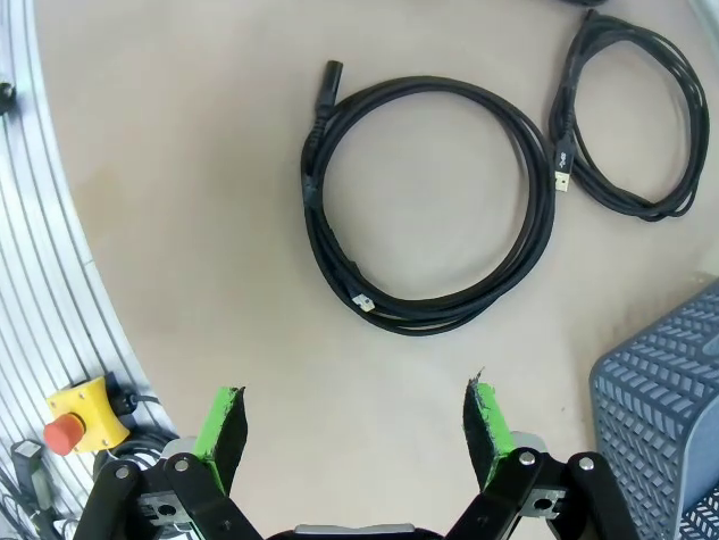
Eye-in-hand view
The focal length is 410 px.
Question: Depth of the yellow emergency-stop box at x=75, y=412 from the viewer, in centimetres?
Answer: 34.4

Question: How far is pixel x=407, y=507 from me, looking through this camera, in centimetres?
Answer: 28.5

Question: Quick check: how far is pixel x=439, y=464 from pixel x=665, y=517, in centimetres?
Answer: 18.0

Question: I need the actual distance from the yellow emergency-stop box at x=75, y=412 to pixel x=320, y=464, not the on-screen one. Give it in centimetres.
Answer: 28.3

Question: What's the distance between pixel x=407, y=507 and pixel x=411, y=292, in centimetres?
Answer: 17.3

Question: What's the distance to pixel x=395, y=197 from the camera position, in centimetres?
Answer: 25.8

